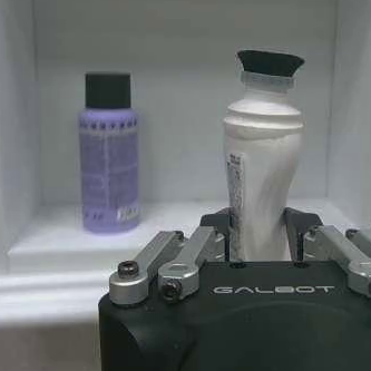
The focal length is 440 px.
<question>Tell me the width of the lilac bottle near (x=110, y=154) in the real world.</question>
<answer>0.043 m</answer>
<question>length the lilac bottle near (x=110, y=154) please</question>
<answer>0.119 m</answer>
